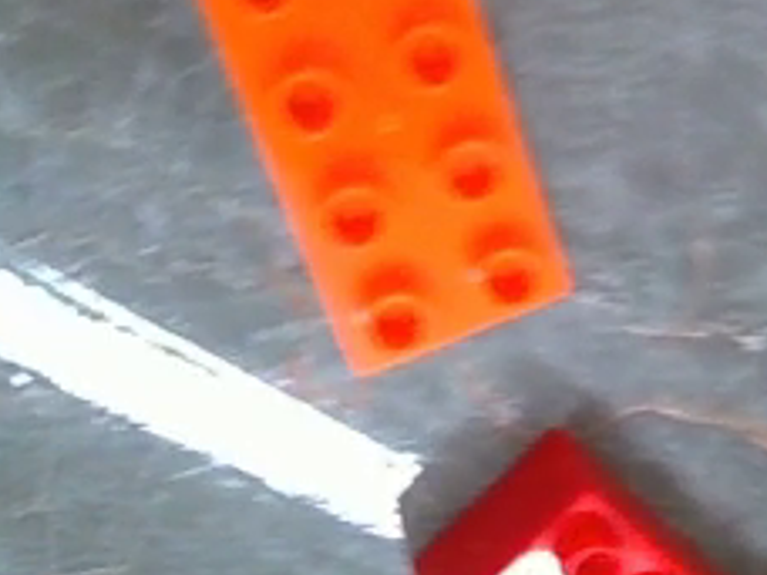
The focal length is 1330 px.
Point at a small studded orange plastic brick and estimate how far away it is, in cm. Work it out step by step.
Pixel: (348, 25)
Edge pixels: (263, 158), (495, 68)
Size in pixels = √((495 - 263)² + (158 - 68)²) = 249 px
Actual size ≈ 3.2 cm
Distance = focal length × actual size / size in pixels = 1330 × 3.2 / 249 = 17.1 cm
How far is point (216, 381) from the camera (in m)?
0.18
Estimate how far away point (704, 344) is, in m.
0.20
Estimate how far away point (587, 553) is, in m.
0.18
